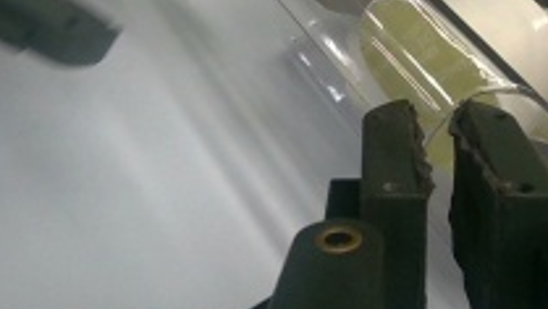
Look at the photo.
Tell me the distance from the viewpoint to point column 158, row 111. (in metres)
0.227 m

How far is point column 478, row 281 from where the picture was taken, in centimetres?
7.9 cm

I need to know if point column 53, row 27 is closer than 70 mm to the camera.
No

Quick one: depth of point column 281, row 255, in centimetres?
19.4 cm

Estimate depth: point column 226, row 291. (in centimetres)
19.1 cm

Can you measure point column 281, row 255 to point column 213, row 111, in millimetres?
63 mm

